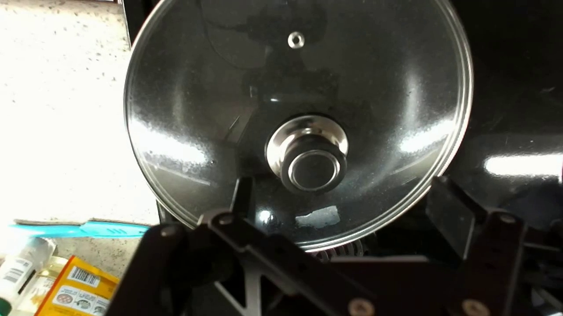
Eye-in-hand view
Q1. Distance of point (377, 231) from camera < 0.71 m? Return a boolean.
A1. True

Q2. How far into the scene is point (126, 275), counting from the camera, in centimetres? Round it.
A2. 9 cm.

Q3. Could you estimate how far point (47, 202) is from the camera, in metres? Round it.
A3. 0.43 m.

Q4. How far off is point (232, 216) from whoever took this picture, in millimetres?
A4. 119 mm.

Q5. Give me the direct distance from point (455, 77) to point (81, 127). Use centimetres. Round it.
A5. 39 cm.

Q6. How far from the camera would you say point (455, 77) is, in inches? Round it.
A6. 10 in.

